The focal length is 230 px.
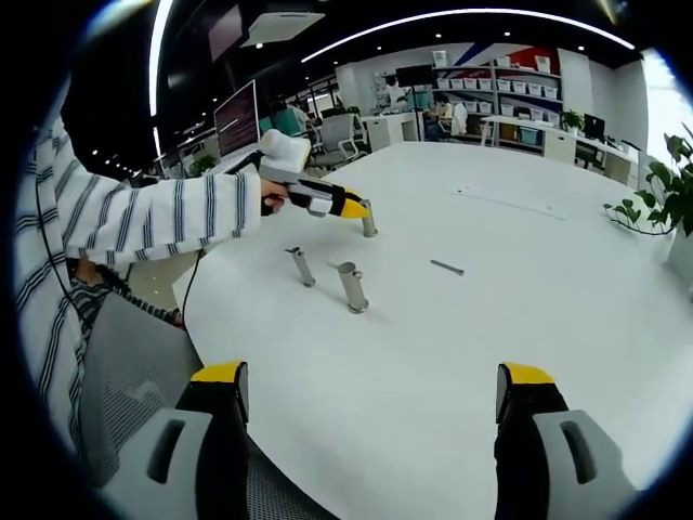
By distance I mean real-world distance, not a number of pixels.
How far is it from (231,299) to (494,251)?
1.416ft

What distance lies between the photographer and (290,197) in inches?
12.47

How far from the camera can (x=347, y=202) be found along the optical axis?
1.119ft

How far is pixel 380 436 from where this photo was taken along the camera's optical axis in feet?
0.521

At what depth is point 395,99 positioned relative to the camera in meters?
4.035

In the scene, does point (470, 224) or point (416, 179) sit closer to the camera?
point (470, 224)

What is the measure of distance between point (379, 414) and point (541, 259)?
1.016 feet

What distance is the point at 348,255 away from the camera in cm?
37.1

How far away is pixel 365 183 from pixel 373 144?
121.23 inches

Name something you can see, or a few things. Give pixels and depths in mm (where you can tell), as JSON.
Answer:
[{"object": "striped sleeve", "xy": [164, 217]}, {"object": "loose cotter pin", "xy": [446, 267], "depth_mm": 305}]

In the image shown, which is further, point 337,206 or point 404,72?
point 404,72

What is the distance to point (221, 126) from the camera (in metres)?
0.672

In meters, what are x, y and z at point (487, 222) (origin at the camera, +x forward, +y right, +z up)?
(0.368, 0.229, 0.077)

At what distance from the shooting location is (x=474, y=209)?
410 millimetres

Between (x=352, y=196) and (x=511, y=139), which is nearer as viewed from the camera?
(x=352, y=196)

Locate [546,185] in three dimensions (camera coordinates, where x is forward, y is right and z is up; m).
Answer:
(0.455, 0.512, 0.220)

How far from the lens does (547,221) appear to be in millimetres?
336

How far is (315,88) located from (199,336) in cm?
653.1
